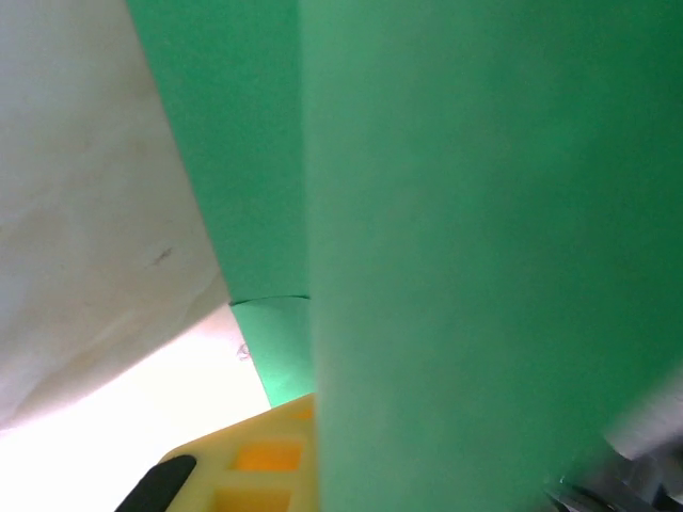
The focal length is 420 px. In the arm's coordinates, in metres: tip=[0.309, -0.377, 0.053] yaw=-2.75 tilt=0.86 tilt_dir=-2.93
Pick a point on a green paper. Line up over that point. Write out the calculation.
Green paper: at (273, 324)
Spot straight below the gripper: (243, 340)
Gap right in the picture ≈ 0.006 m
Gap up in the picture ≈ 0.005 m
Picture right, in the arm's axes = (cos(yaw), sin(yaw)) = (cos(-2.75), sin(-2.75)) = (-0.924, -0.382)
Picture up, in the arm's axes = (-sin(yaw), cos(yaw)) = (0.382, -0.924)
Move = gap right * picture right + gap up * picture up = 0.006 * (-0.924, -0.382) + 0.005 * (0.382, -0.924) = (-0.004, -0.007) m
Goal = tip + move = (0.309, -0.377) + (-0.004, -0.007) = (0.305, -0.384) m
Length of the move = sqrt((-0.004)^2 + (-0.007)^2) = 0.008 m
Already lined up (within 0.02 m)? 0.008 < 0.02, so yes
